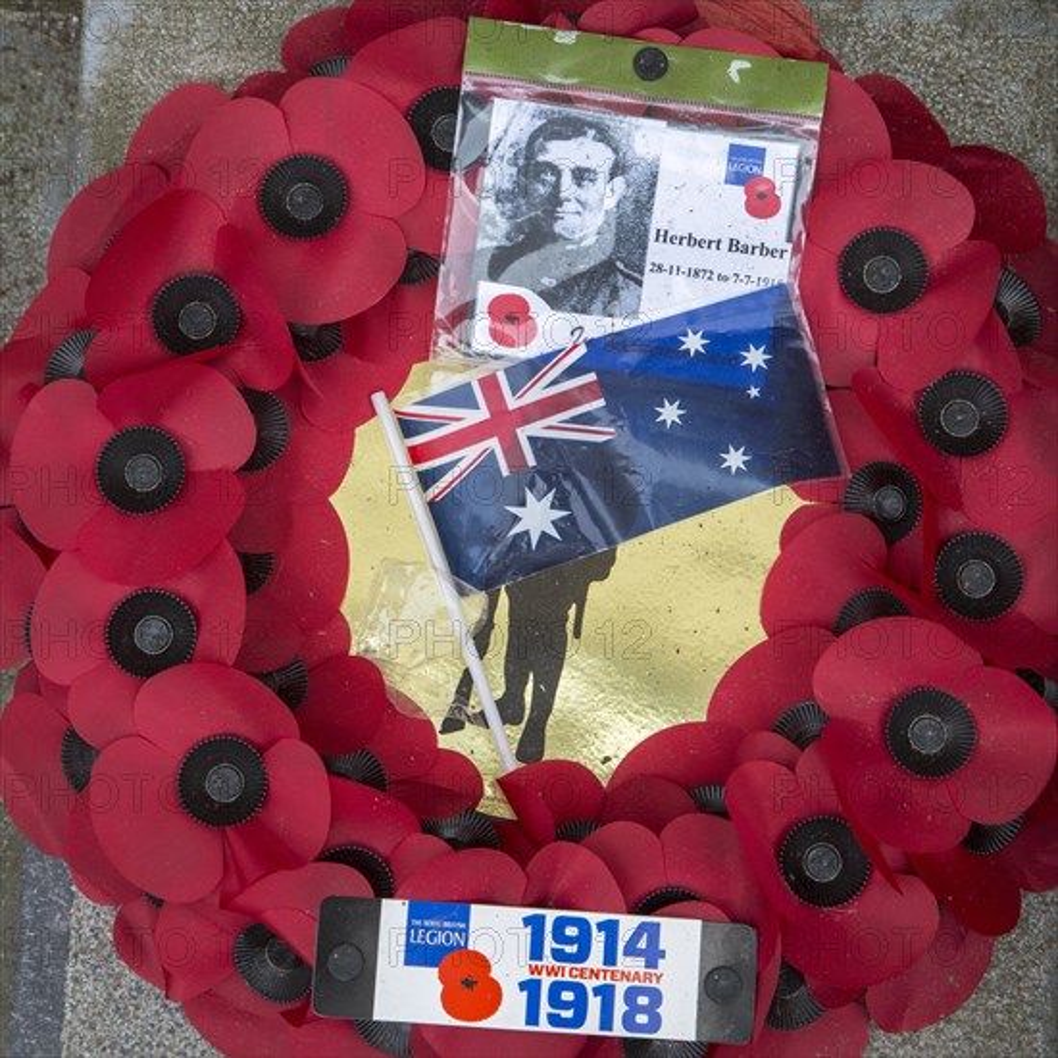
* **the red poppy flower at [237, 953] major axis length:** 0.09 m
* **physical length of the green strip on card:** 0.14 m
* **sensor-to-australian flag distance:** 0.78 m
